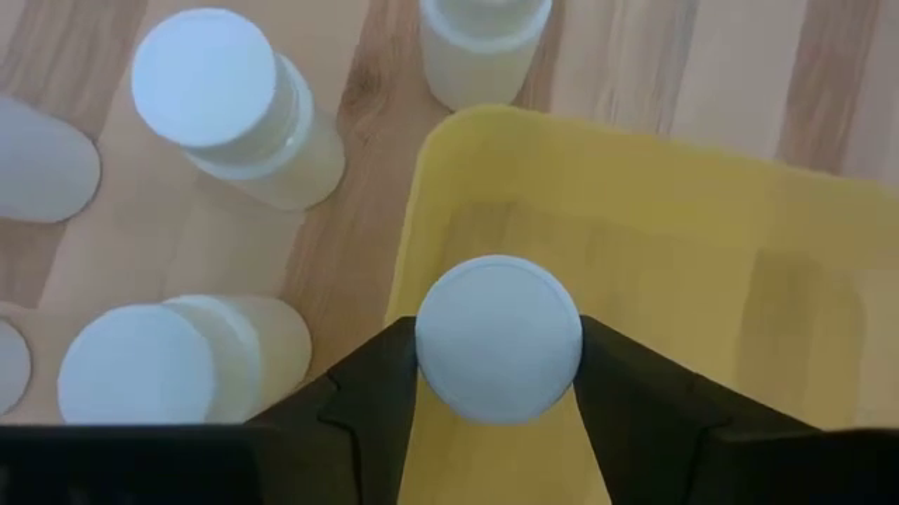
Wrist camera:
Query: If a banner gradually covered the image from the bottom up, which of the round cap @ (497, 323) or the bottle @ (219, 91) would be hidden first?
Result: The round cap.
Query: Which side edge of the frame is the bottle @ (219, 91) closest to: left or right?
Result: Left.
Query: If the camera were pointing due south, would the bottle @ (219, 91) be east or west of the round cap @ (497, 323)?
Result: East.
